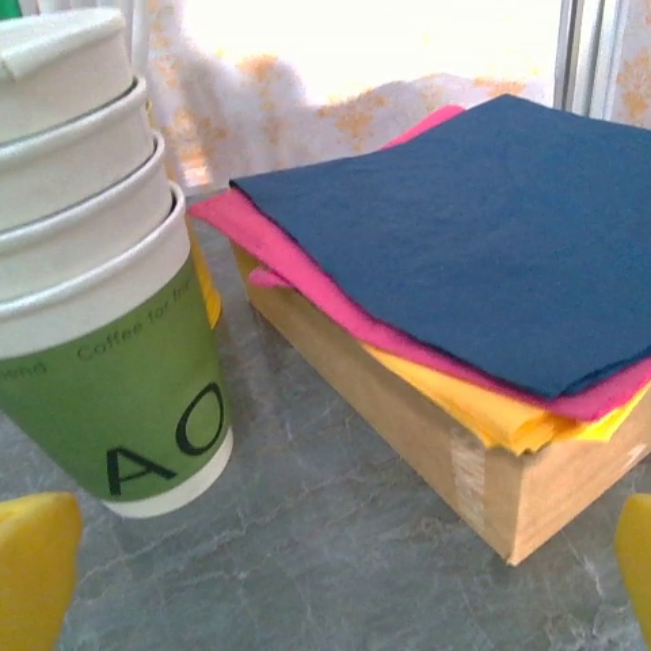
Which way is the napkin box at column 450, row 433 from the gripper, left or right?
My answer: right.
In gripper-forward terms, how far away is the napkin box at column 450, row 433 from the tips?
Close to 6.1 cm.
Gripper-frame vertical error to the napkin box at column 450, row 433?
Move 2.8 cm down.
